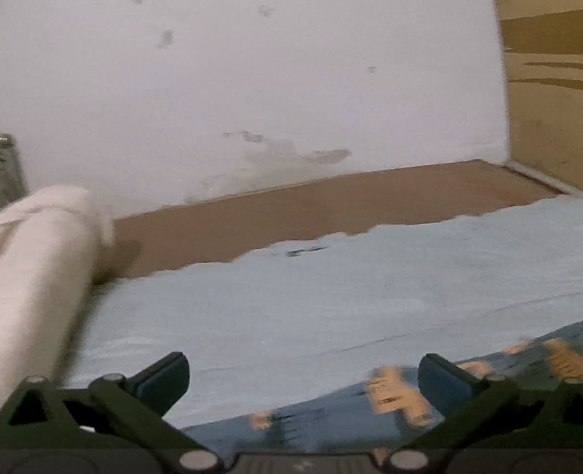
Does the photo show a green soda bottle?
Nope

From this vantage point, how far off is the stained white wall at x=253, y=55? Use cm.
125.1 centimeters

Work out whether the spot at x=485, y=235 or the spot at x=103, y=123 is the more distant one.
The spot at x=103, y=123

